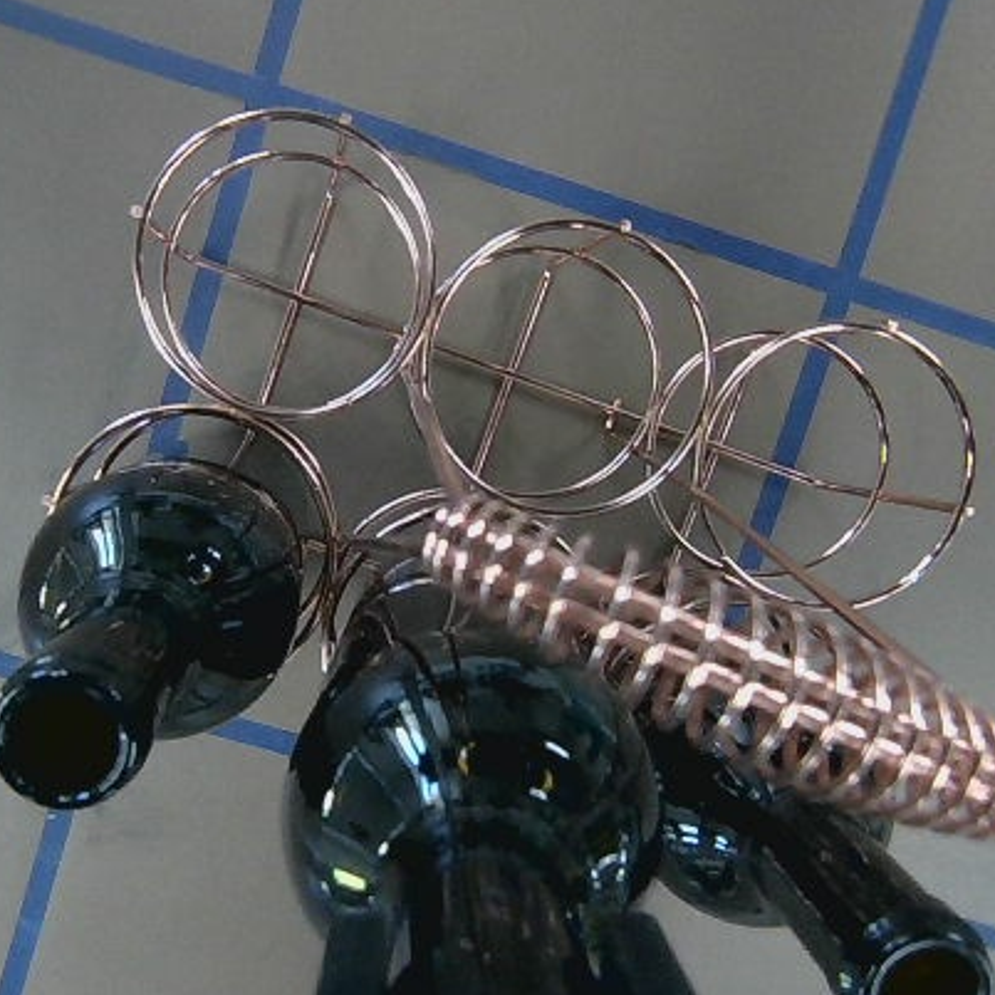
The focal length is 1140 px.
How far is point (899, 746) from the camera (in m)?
0.13
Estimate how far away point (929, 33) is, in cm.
43.5
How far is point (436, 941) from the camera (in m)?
0.15
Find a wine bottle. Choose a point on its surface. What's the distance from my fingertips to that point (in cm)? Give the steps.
Where the fingertips would meet: pixel (493, 986), depth ≈ 16.0 cm
Wine bottle: pixel (162, 577), depth ≈ 26.6 cm
Ahead = object depth - fingertip depth = 26.6 - 16.0 = 10.6 cm
Right of the fingertips ≈ -7.0 cm
Down from the fingertips ≈ -5.5 cm
Straight-line distance = √(ahead² + right² + down²) = √(10.6² + (-7.0)² + (-5.5)²) = 13.8 cm
